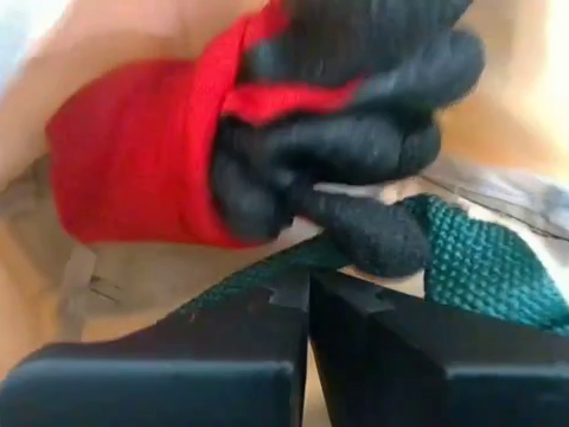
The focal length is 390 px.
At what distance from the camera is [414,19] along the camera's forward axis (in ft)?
0.298

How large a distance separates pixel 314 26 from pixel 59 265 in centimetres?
15.1

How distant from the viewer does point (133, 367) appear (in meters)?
0.036

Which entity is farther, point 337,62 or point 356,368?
point 337,62

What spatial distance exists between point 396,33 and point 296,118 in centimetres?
3.0

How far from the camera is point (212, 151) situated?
0.108 meters

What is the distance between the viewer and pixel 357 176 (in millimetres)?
105

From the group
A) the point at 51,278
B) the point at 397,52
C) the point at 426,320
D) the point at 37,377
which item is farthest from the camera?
the point at 51,278

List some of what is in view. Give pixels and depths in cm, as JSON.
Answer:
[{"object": "red-and-black glove", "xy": [245, 141], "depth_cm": 10.2}]

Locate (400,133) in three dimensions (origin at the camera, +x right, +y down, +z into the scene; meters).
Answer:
(0.031, -0.022, 0.106)

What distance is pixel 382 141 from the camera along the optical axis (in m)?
0.101

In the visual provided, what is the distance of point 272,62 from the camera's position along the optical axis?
0.100 metres

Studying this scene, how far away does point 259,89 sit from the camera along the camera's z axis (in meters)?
0.100

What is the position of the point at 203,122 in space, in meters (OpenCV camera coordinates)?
(-0.022, -0.025, 0.105)

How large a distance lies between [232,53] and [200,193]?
0.130 ft

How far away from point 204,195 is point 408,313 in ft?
0.222

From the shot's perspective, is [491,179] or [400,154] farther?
[491,179]

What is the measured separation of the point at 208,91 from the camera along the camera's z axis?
0.343ft
